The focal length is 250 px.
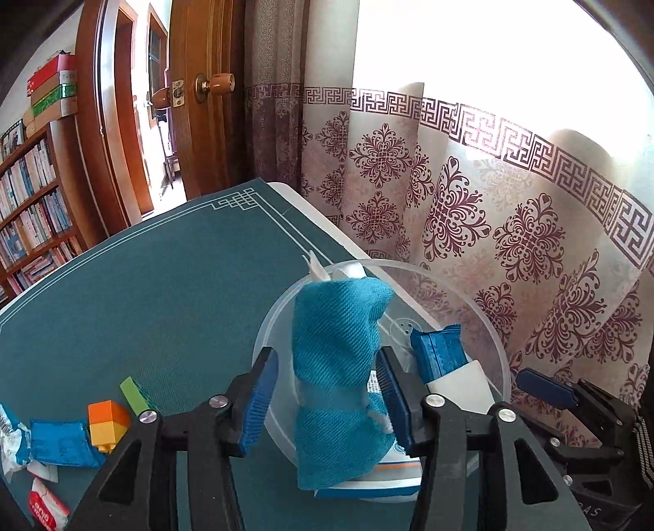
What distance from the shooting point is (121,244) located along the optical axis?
30.8 cm

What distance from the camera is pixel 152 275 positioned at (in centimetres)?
27.2

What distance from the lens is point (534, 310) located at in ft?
0.935

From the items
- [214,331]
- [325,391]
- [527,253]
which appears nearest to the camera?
[325,391]

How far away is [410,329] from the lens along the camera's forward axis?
24.8 cm

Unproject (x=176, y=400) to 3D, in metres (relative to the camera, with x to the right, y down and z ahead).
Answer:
(-0.136, 0.101, 0.178)

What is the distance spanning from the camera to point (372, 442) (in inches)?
4.03

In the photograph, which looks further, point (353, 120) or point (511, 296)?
point (353, 120)

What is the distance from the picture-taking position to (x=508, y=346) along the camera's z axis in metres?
0.334

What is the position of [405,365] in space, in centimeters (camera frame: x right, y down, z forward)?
(7.1, 7.2, 21.7)

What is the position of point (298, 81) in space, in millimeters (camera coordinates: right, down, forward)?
(-88, -589, 537)

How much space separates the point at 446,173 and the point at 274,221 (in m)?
0.251

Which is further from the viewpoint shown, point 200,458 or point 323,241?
point 323,241

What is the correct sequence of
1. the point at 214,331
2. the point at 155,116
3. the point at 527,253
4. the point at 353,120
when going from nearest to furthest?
the point at 214,331 → the point at 527,253 → the point at 353,120 → the point at 155,116

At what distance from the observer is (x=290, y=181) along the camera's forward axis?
2.468ft

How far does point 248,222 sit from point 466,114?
33.0cm

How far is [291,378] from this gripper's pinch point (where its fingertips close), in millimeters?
90

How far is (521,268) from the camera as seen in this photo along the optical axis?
0.298m

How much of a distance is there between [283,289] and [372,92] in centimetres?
40.0

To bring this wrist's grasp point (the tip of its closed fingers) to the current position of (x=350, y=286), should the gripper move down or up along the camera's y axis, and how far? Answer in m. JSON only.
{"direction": "up", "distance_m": 0.035}

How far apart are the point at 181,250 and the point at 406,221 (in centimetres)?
38.0

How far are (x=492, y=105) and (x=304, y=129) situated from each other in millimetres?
528

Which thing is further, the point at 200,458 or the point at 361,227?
the point at 361,227

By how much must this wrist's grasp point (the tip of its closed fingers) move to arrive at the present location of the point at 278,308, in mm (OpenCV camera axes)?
(-44, -16, 86)

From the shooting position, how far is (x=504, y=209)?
246 mm

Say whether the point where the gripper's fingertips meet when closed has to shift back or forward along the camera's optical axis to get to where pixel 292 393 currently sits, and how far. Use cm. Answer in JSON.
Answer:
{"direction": "forward", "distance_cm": 6.3}

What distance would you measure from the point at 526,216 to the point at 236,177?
2.591 feet
